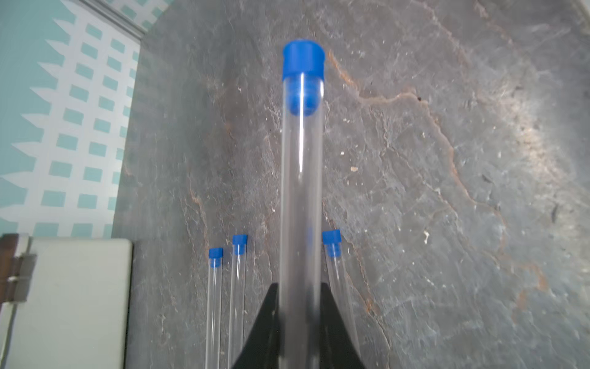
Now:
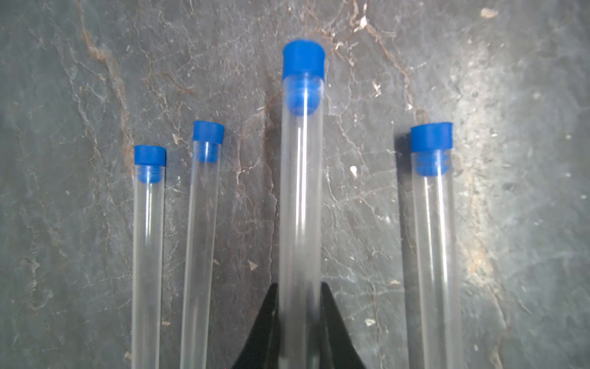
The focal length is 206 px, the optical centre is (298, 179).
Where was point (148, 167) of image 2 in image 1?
[214, 259]
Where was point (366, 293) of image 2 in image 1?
hidden
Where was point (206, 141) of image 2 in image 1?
[238, 244]
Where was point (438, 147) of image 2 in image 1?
[333, 242]
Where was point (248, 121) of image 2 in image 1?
[257, 230]
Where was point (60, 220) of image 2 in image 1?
[175, 290]
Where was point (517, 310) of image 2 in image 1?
[394, 337]
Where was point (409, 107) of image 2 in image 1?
[327, 218]
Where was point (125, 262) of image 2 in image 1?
[204, 314]
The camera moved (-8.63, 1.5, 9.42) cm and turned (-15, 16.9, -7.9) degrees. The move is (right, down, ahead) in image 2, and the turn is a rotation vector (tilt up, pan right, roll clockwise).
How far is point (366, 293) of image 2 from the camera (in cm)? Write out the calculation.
Match in image 1: hidden, so can't triangulate
Depth ~ 10.3 cm
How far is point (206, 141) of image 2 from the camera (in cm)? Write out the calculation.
Match in image 1: (238, 244)
Lens distortion: small
Without the rotation = (238, 244) rotated by (15, -16.9, 7.9) degrees = (162, 179)
Disparity in x = 162 - 206 = -44 px
Pixels from centre = 162 - 298 = -136 px
Depth = (focal length * move right - pixels from centre * move ahead) / disparity = (206 * (-8.63) - (-136) * 9.42) / (-44) = (-1777.78 - (-1281.12)) / (-44) = -496.66 / (-44) = 11.3 cm
